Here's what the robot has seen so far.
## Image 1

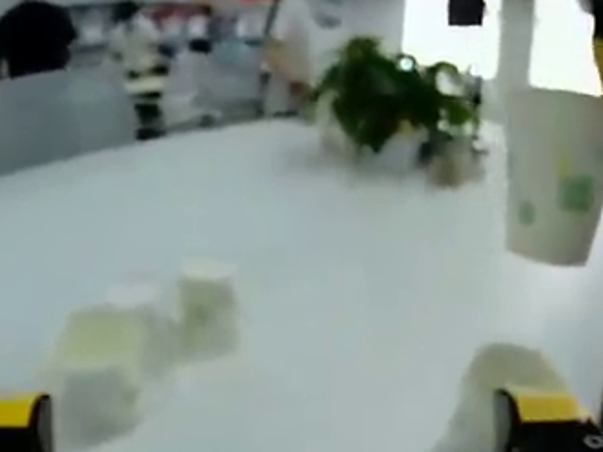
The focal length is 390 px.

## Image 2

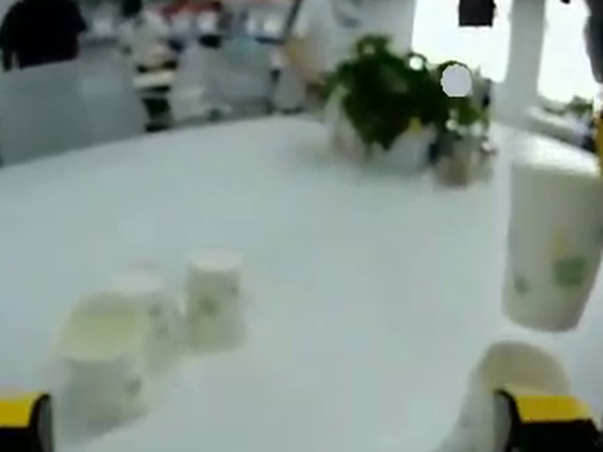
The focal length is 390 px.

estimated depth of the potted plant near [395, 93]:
74.1 cm
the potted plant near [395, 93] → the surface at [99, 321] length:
68.7 cm
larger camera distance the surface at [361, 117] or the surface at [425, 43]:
the surface at [425, 43]
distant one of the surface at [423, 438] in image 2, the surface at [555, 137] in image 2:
the surface at [555, 137] in image 2
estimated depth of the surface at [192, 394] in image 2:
29.0 cm
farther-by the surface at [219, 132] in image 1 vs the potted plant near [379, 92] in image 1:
44.8 cm
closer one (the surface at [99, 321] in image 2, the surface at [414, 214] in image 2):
the surface at [99, 321] in image 2
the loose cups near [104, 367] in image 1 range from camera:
22.1 cm
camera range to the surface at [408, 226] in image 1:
62.1 cm
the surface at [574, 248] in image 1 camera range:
15.6 cm
